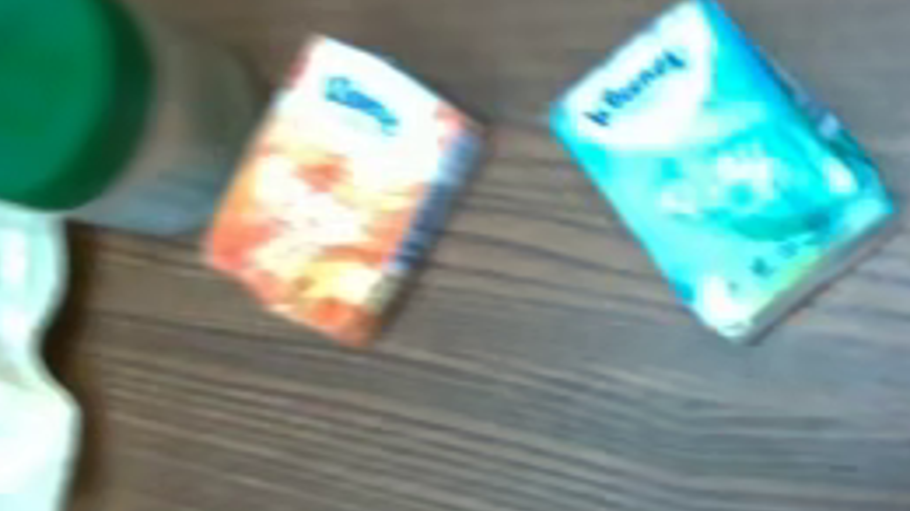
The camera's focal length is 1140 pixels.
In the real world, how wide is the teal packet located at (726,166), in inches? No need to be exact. ~3 inches
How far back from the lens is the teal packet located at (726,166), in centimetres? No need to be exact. ~27 centimetres
